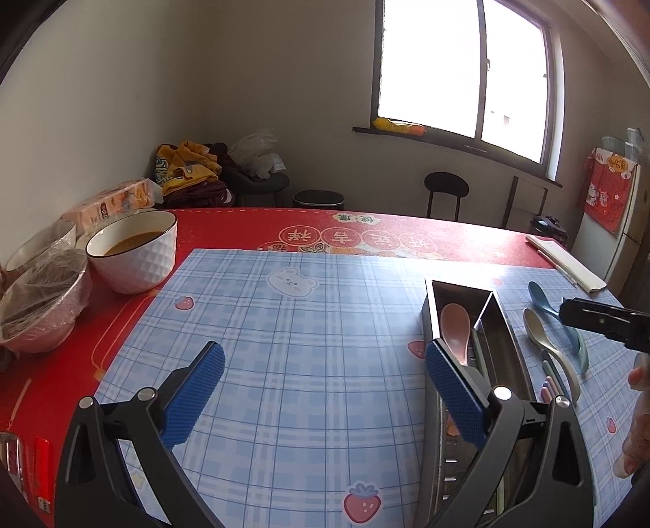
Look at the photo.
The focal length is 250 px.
(1) Compute the norm of the vector from the blue mat at x=305, y=325 to the metal tray at x=504, y=349. (in m) A rough figure will do. Return JSON.
Solution: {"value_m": 0.21}
(2) Camera-to-metal tray at x=504, y=349 range in m? A rough figure will do. Return JSON.
Solution: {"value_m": 0.19}
(3) i need the depth for the blue mat at x=305, y=325
(in m) A rough figure will do. Return JSON.
Solution: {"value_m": 0.25}
(4) Would you say the spot at x=318, y=165 or the spot at x=136, y=375 is farther from the camera? Return JSON.
Solution: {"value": "spot at x=318, y=165"}
(5) Verify: the spot at x=155, y=290 has smaller depth from the camera than the spot at x=356, y=253. Return JSON.
Solution: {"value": true}
